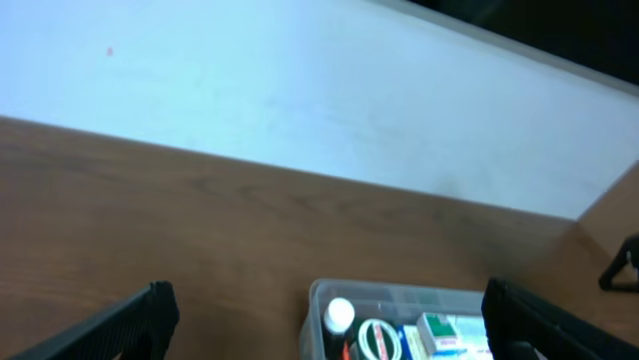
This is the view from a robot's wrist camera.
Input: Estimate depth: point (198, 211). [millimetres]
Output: 544 mm
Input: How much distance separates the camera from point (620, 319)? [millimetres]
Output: 672 mm
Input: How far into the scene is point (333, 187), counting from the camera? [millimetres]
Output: 723 mm
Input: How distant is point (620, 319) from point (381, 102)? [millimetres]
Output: 674 mm
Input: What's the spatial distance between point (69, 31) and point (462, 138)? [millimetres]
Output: 761 mm
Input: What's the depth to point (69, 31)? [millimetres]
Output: 508 mm
